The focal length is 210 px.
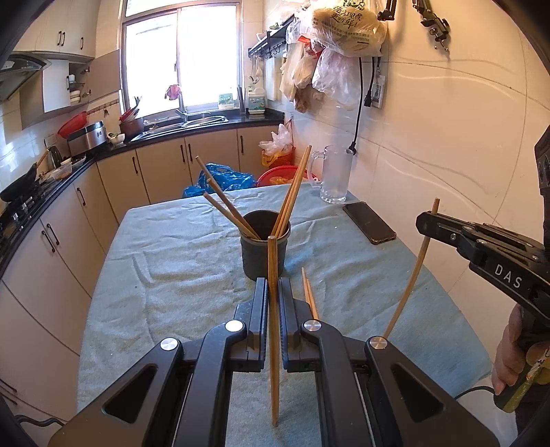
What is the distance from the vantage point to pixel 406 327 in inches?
10.79

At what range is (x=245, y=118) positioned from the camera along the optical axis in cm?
144.9

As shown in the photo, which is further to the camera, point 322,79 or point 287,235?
point 322,79

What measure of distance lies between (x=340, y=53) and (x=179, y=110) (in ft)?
5.133

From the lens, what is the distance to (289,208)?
1.084 ft

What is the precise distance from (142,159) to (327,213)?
1.336 m

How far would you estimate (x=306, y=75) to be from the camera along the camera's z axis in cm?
77.4

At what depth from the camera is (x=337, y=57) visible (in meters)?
0.545

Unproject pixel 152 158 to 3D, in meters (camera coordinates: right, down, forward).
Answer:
(-0.847, -0.494, 1.243)

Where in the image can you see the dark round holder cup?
[264,253]

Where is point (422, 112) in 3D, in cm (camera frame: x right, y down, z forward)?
(40.5, -31.6, 40.3)

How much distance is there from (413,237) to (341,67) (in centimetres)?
63.8

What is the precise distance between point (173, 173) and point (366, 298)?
145.2 cm

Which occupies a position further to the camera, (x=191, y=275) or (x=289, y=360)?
(x=191, y=275)

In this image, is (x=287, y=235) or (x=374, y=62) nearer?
(x=287, y=235)

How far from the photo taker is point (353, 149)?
71.9cm

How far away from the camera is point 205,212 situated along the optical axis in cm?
53.8

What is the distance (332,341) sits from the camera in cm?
7.1
